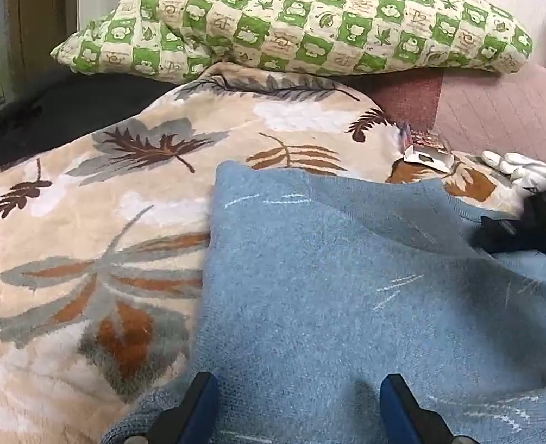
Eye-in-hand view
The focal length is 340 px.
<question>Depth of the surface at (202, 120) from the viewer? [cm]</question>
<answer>39.4 cm</answer>
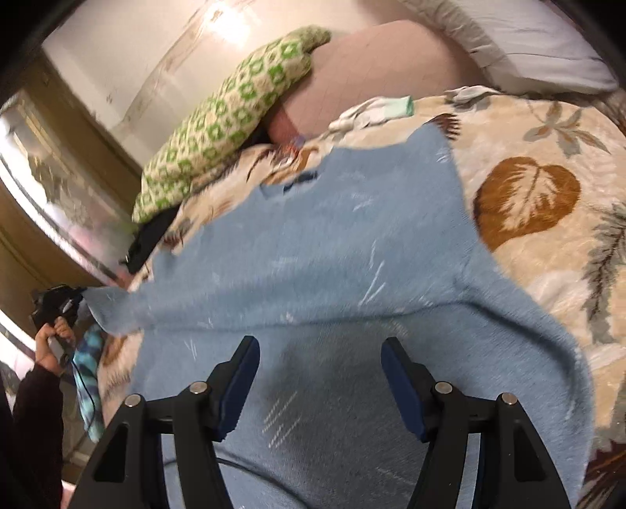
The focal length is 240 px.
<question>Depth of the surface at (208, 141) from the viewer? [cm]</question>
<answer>46.3 cm</answer>
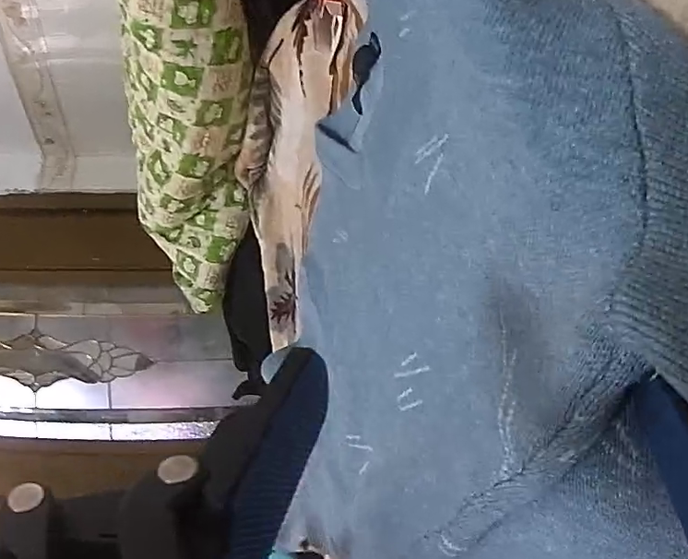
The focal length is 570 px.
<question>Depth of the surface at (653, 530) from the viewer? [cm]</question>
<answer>10.7 cm</answer>
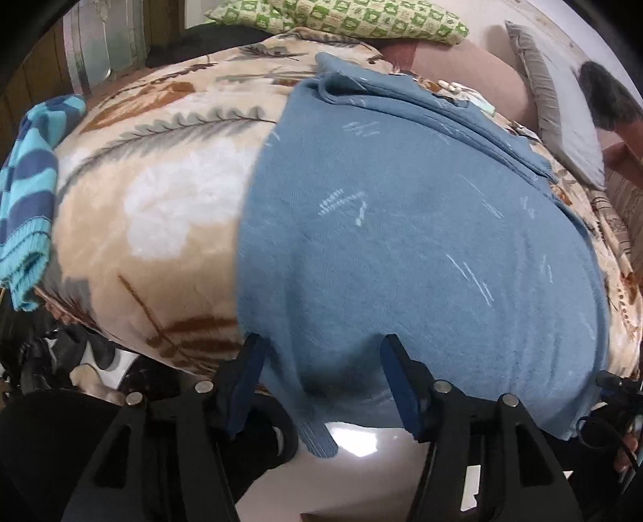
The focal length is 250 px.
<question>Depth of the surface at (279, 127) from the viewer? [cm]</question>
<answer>16.5 cm</answer>
